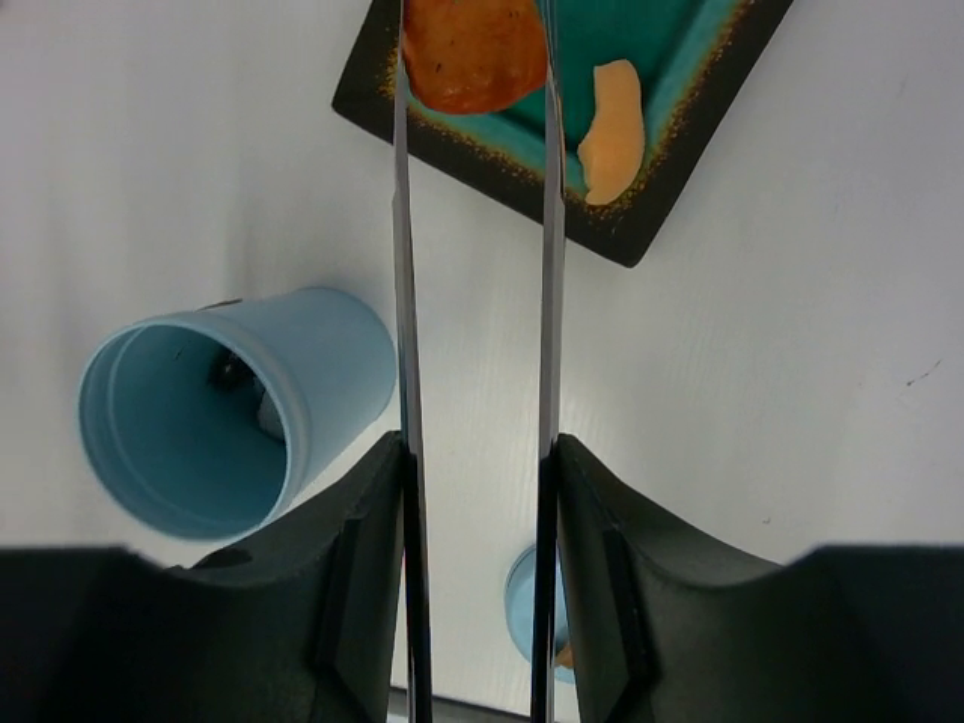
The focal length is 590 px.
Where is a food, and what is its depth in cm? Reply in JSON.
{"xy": [473, 53], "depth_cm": 18.6}
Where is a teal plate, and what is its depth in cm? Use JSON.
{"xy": [695, 51], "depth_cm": 32.1}
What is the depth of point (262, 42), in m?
0.36
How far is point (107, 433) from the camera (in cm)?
27.7
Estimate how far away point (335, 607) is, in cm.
6.9
